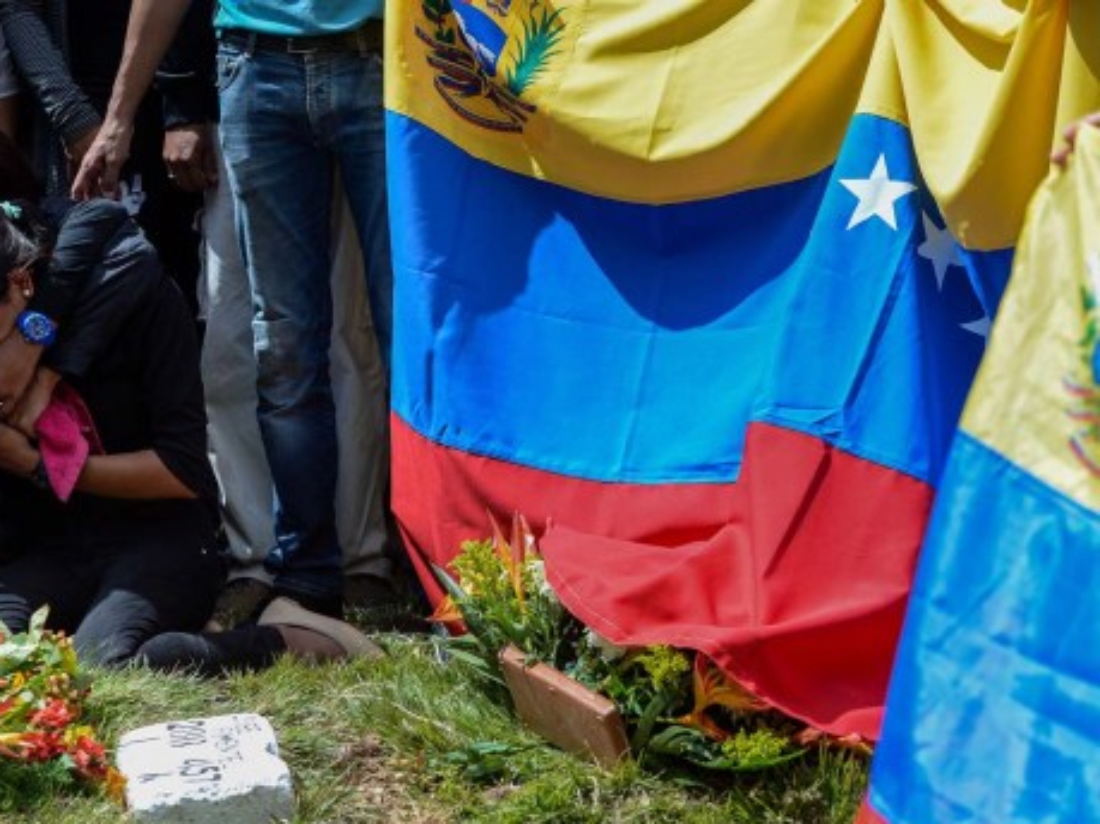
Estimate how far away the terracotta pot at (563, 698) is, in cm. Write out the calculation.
Opposite edges: (502, 675), (628, 748)
Actual size ≈ 27.5 cm
Apparent size = √((628 - 502)² + (748 - 675)²) = 146 px
Focal length ≈ 2290 px
Distance = focal length × actual size / apparent size = 2290 × 27.5 / 146 = 431.3 cm
